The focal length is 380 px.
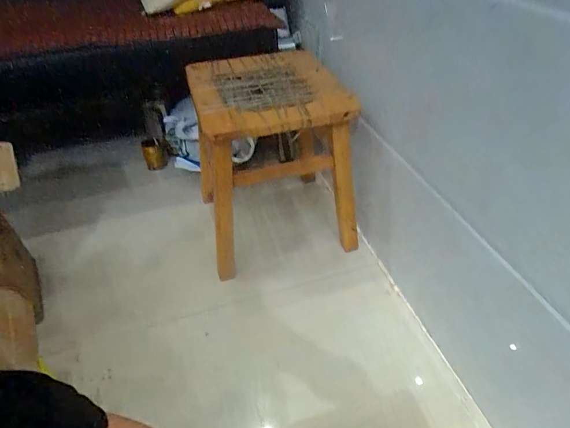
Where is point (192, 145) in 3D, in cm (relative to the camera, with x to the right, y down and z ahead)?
(-26.2, -19.3, 107.1)

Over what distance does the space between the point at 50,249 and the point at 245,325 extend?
0.652 m

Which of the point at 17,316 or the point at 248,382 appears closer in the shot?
the point at 17,316

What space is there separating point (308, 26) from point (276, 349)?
82.5cm

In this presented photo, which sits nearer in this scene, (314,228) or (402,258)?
(402,258)

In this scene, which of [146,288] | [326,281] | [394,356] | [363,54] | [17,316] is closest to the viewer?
[17,316]

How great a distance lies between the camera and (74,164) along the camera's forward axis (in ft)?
4.193

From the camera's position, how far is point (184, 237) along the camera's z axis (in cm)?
101.4

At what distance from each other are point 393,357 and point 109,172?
1.035 metres

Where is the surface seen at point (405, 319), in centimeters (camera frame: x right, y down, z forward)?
(24.5, 21.5, 77.4)

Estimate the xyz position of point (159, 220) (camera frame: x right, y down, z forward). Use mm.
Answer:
(-356, 17, 1080)

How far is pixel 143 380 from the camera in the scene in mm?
708

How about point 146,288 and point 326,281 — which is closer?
point 326,281

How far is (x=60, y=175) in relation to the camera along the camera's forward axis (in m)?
1.276

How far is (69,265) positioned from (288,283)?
1.935 ft

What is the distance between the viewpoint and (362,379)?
69.5 cm

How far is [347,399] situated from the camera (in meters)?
0.670

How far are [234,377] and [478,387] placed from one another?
44.7cm

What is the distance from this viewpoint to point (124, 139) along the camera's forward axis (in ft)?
4.127

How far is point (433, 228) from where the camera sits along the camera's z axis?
84.6 cm

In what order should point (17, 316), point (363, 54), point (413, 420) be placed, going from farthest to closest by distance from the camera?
1. point (363, 54)
2. point (413, 420)
3. point (17, 316)

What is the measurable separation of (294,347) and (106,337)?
397mm

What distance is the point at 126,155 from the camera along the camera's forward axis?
1255 mm
